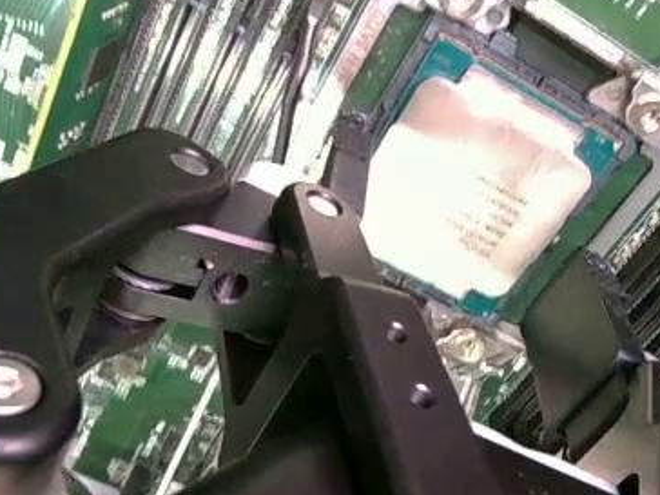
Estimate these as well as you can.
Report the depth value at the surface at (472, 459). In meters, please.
0.072 m.

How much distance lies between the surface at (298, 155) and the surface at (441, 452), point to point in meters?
0.101 m.

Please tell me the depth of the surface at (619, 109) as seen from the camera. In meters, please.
0.146 m.

